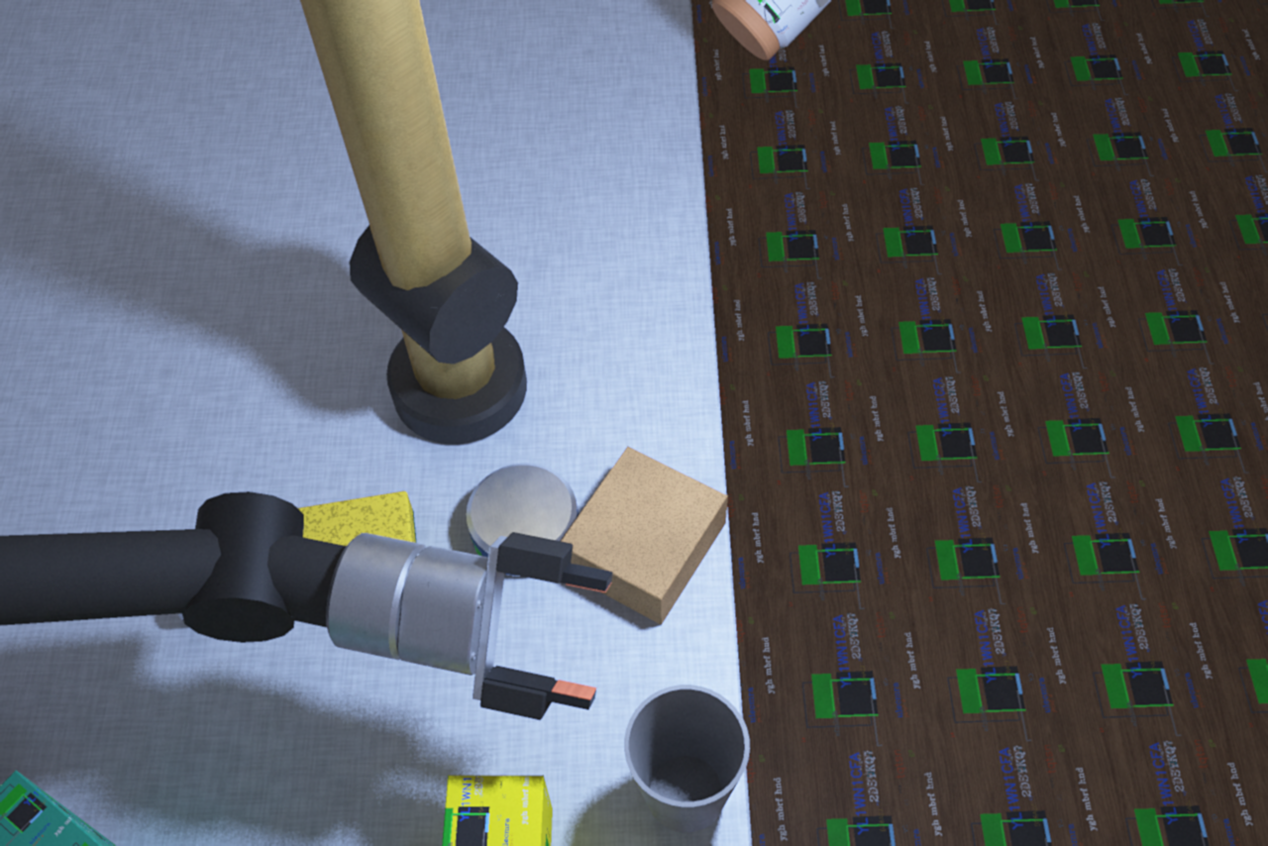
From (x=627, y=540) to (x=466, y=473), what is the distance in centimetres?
16.4

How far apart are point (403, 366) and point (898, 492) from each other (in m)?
1.061

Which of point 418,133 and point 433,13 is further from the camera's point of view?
point 433,13

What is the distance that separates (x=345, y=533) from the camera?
3.288 feet

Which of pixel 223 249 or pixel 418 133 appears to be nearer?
pixel 418 133

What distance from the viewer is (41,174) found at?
1.255m

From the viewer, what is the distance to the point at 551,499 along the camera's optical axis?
3.313 ft

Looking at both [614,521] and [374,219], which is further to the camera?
[614,521]

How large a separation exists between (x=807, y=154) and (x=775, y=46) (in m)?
1.270

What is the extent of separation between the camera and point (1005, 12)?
8.234 ft

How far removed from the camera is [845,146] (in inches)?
91.93

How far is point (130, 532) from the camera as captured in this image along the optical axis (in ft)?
2.626

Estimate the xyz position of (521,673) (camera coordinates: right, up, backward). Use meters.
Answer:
(-0.071, -0.157, -0.832)

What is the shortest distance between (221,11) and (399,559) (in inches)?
32.15

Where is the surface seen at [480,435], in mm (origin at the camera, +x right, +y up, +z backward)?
(-124, -10, -1072)

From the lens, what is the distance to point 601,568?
3.170ft

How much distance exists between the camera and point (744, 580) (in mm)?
1887
